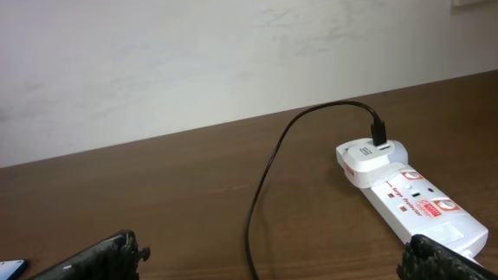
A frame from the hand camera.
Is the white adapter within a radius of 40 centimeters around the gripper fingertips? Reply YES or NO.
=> YES
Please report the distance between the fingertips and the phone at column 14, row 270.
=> 44.3 centimeters in a straight line.
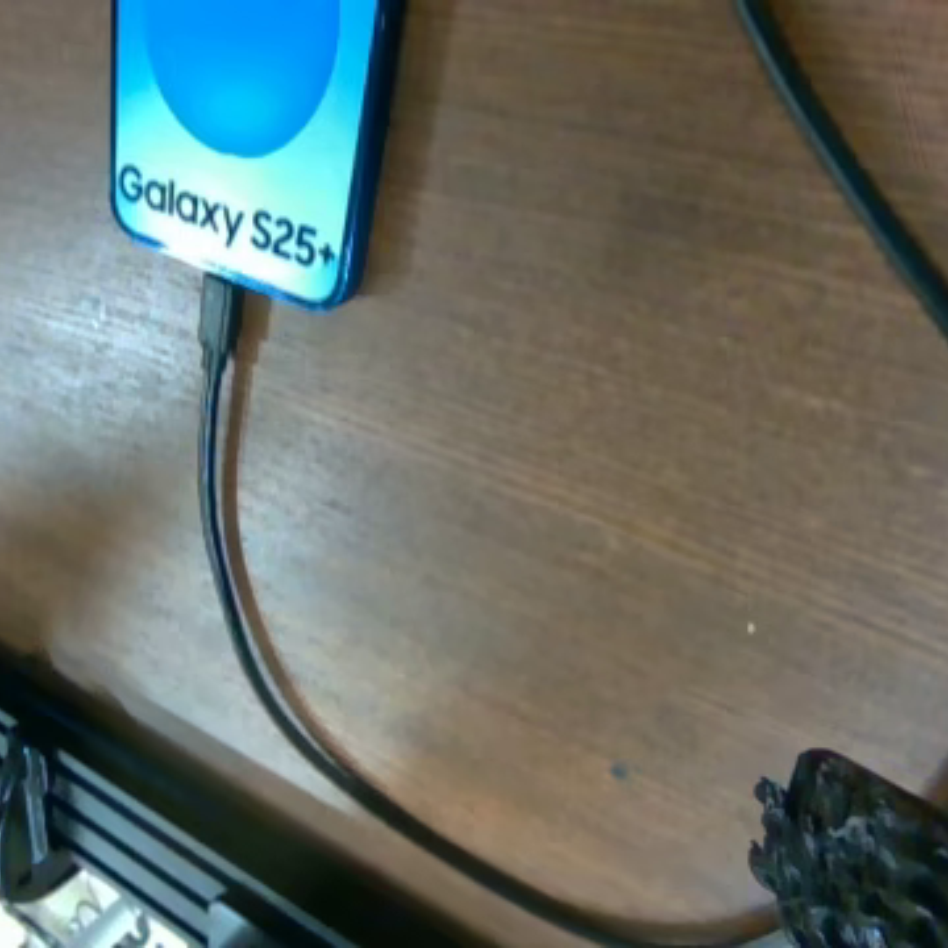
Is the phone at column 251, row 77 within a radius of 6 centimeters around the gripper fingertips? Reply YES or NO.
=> NO
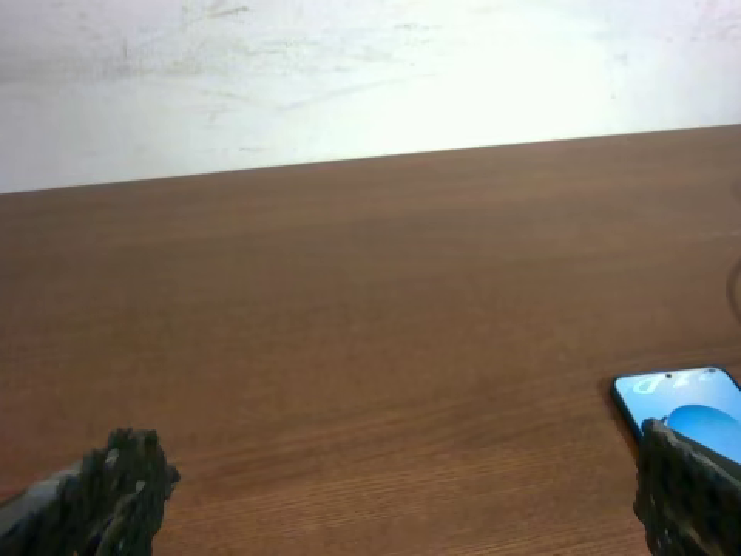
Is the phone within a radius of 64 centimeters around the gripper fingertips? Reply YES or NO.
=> YES
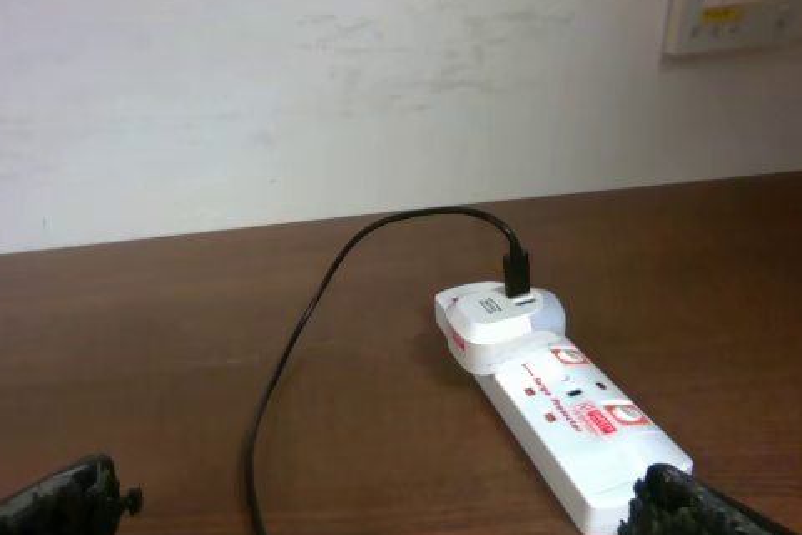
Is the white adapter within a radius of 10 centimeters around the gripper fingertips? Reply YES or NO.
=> NO
